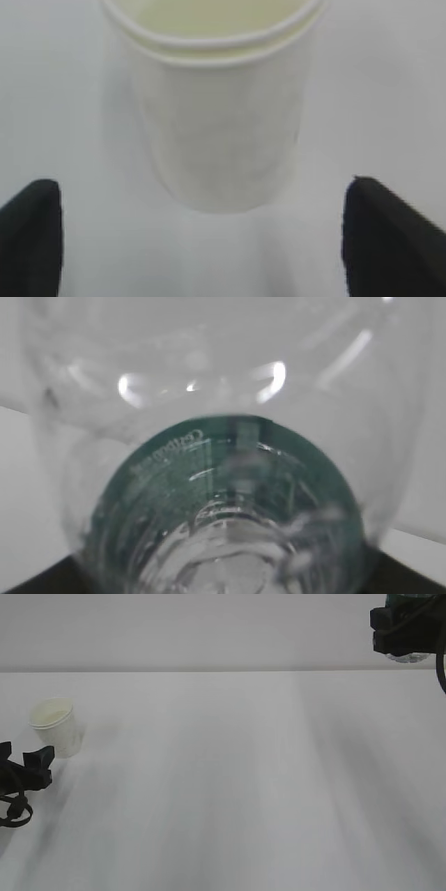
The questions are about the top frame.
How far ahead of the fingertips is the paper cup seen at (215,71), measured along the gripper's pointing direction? Approximately 2.8 cm.
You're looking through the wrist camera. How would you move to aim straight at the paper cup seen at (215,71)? Right by 0.3 cm, up by 2.8 cm.
